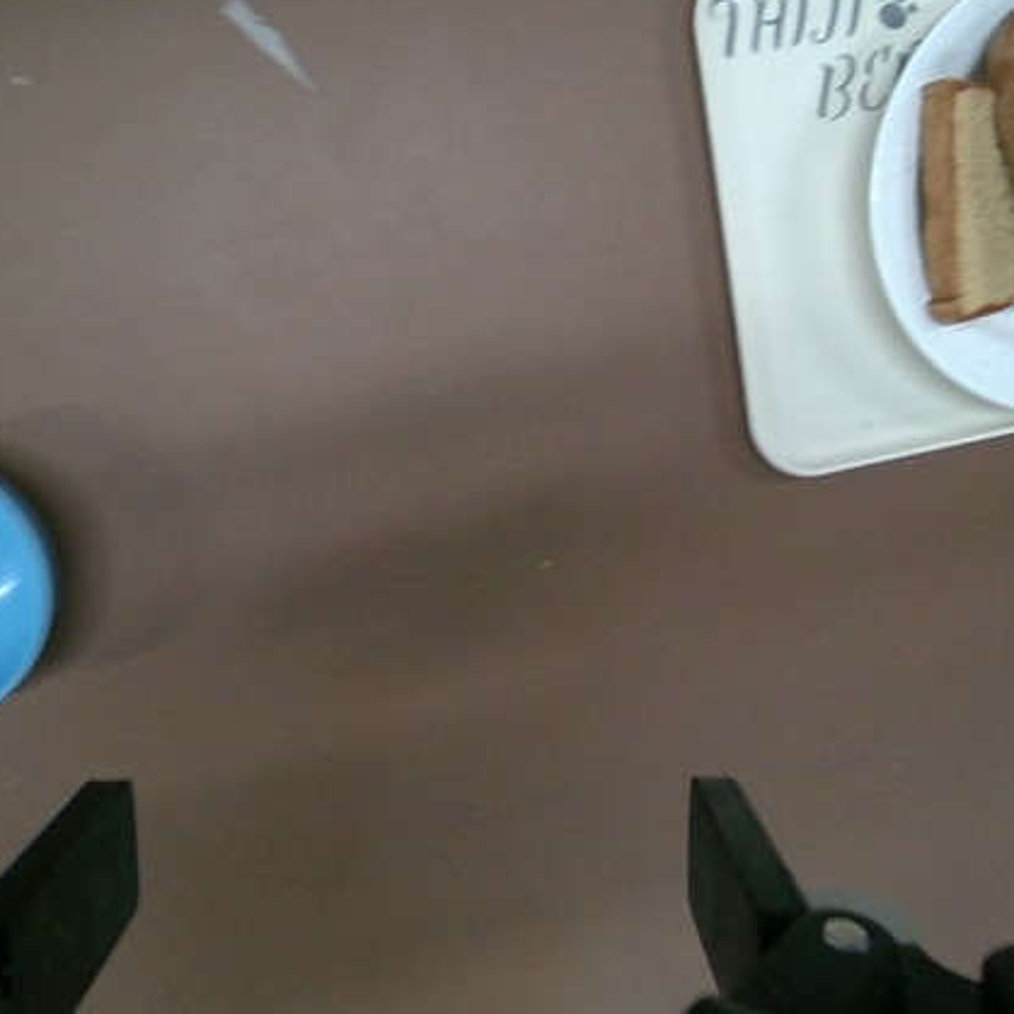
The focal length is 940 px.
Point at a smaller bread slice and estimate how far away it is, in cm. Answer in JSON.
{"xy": [981, 262], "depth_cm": 45.7}
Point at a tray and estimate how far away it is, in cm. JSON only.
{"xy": [809, 22], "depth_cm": 46.4}
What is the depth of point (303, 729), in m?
0.50
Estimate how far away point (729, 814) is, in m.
0.13
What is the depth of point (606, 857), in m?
0.53
